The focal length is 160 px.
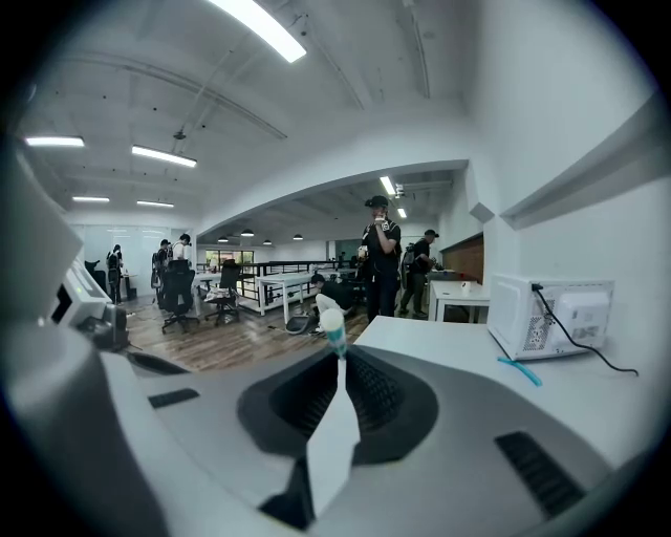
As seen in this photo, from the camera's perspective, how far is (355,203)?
191.16 inches

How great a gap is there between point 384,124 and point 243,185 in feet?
10.448

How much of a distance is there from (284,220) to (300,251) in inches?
43.72

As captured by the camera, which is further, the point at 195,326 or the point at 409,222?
the point at 409,222

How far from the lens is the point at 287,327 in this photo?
213.7cm

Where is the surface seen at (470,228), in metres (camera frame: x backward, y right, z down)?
(-2.014, 2.044, -0.627)

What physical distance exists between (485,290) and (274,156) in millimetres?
3894

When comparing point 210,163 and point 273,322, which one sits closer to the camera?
point 273,322

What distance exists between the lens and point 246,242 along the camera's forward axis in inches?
187.92

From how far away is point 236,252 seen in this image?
4681 millimetres

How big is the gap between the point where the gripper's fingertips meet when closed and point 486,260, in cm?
202.5

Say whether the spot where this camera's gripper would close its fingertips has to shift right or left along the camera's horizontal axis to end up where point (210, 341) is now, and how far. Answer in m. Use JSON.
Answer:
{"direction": "left", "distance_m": 1.711}

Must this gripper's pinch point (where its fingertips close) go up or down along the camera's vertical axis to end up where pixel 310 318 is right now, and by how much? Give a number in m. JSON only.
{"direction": "down", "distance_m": 0.732}

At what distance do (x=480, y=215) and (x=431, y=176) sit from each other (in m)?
2.484

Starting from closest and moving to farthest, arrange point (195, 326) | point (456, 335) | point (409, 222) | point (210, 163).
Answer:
1. point (456, 335)
2. point (195, 326)
3. point (210, 163)
4. point (409, 222)

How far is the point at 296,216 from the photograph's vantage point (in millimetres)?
4811

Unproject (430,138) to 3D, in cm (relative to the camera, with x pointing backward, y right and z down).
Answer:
(-136.5, 104.9, -148.4)

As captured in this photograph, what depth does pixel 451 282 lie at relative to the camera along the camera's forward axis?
67.06 inches

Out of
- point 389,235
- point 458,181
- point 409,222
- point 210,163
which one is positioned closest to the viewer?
point 389,235

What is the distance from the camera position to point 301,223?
15.818ft

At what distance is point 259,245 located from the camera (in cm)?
486.2

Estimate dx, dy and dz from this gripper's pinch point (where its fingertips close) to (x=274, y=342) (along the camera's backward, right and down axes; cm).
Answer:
(-174.6, -82.7, 90.4)

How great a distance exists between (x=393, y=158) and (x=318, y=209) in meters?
3.482

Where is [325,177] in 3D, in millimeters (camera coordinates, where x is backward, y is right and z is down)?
(-2053, -188, -1278)

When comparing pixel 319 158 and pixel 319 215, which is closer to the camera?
pixel 319 158

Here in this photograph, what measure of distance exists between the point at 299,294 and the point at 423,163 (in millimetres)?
3620

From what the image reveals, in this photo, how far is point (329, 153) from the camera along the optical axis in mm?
2015
